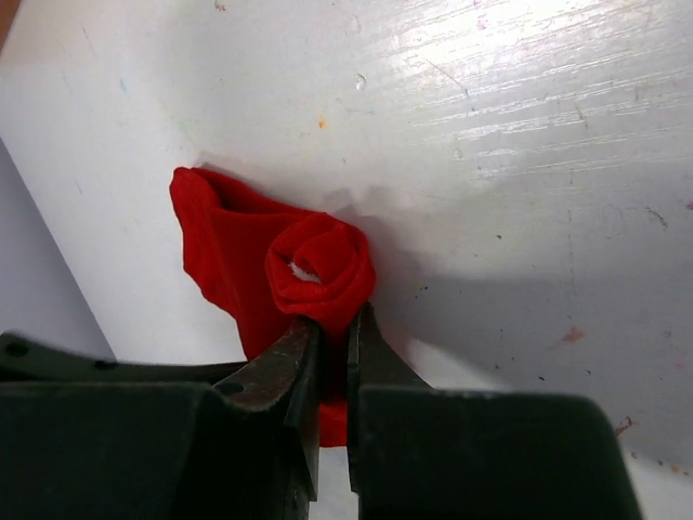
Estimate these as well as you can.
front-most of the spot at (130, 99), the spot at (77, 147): spot at (130, 99)
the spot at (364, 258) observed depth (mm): 135
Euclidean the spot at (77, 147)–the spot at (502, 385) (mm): 333
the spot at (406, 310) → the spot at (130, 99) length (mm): 181
